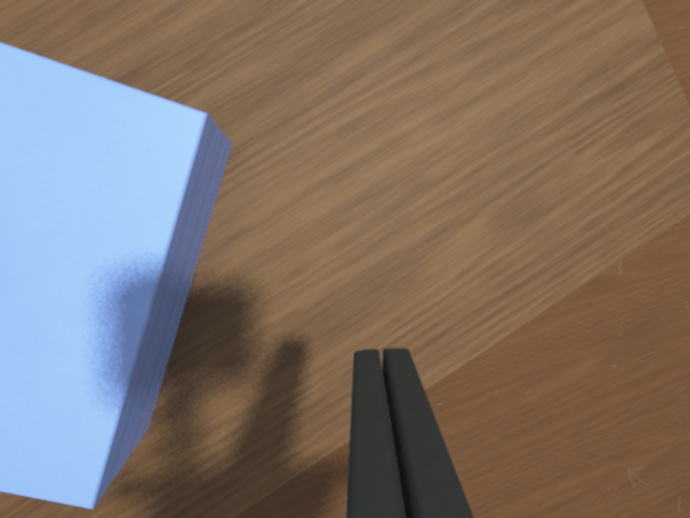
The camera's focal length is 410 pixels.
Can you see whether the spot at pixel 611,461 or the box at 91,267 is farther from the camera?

The spot at pixel 611,461.

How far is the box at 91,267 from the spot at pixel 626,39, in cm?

27.0 cm.

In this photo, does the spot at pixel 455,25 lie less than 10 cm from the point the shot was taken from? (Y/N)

N.

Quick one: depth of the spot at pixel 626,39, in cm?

21.3 cm.

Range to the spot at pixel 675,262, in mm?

232 mm.

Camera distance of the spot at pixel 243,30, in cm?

19.0 cm.

